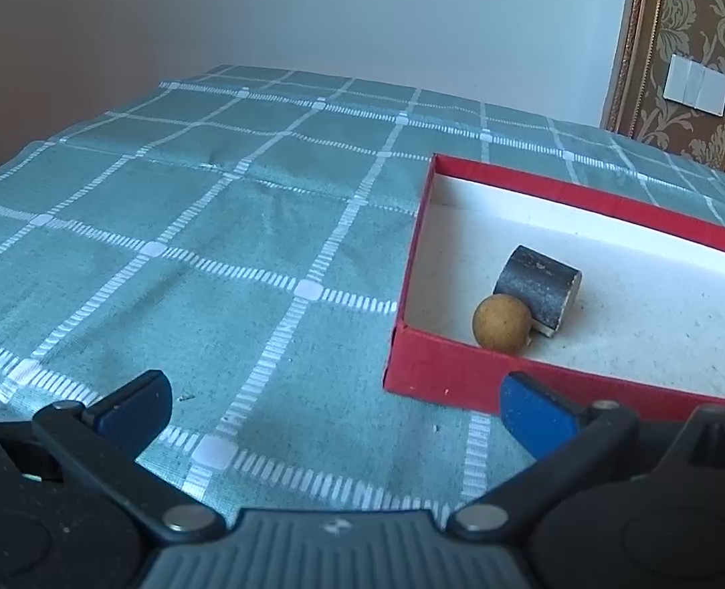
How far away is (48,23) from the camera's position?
2.228 feet

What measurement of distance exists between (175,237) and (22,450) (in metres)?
0.202

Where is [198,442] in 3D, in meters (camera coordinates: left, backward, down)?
(0.056, -0.162, 0.053)

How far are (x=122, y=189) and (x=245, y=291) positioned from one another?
14.2cm

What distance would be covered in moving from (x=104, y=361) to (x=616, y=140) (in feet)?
2.105

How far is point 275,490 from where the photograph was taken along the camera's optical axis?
0.153 metres

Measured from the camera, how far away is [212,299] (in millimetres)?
228

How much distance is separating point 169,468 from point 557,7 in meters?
0.886

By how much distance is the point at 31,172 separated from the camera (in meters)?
0.313

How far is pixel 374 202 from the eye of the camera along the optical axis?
33.1cm

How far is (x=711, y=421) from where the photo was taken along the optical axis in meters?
0.084

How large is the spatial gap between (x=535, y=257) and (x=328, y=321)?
0.330 ft

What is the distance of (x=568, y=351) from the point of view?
22.4cm

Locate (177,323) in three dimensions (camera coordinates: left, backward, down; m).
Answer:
(0.082, -0.212, 0.014)

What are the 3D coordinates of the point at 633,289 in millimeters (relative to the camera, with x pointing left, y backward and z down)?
(-168, -277, 0)

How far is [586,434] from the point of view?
0.292ft

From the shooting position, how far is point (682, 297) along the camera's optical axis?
0.277 meters

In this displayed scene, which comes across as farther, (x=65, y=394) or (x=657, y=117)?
(x=657, y=117)

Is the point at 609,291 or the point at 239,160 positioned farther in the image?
the point at 239,160

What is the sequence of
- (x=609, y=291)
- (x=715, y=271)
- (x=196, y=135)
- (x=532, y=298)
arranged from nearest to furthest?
(x=532, y=298) < (x=609, y=291) < (x=715, y=271) < (x=196, y=135)

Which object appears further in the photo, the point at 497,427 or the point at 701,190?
the point at 701,190

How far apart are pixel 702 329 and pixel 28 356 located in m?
0.355

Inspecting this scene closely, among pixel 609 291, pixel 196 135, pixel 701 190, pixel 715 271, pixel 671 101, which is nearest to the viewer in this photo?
pixel 609 291
